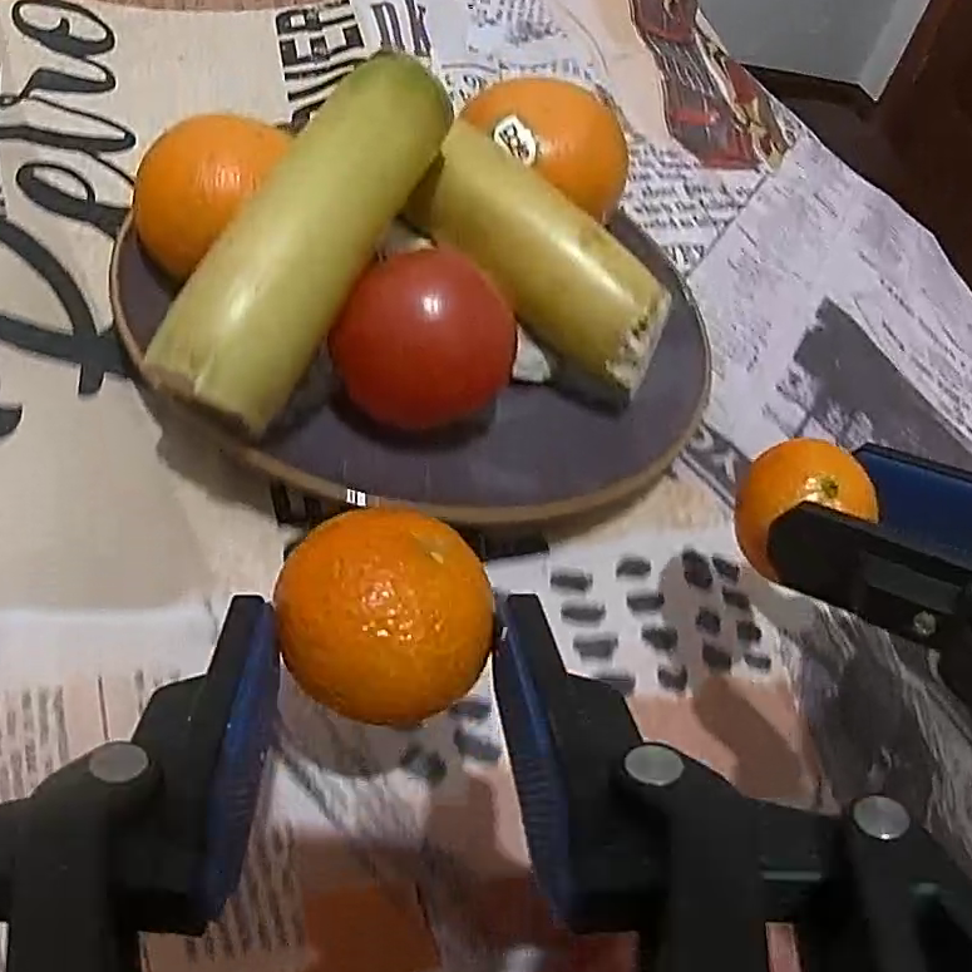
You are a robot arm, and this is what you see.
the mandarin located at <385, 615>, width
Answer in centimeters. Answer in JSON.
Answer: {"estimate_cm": 3.4}
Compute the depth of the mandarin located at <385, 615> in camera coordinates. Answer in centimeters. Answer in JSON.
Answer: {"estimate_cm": 11.1}
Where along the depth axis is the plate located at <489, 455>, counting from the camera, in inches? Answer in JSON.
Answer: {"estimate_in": 8.4}
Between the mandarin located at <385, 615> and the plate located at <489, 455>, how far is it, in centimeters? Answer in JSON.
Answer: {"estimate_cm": 10.7}
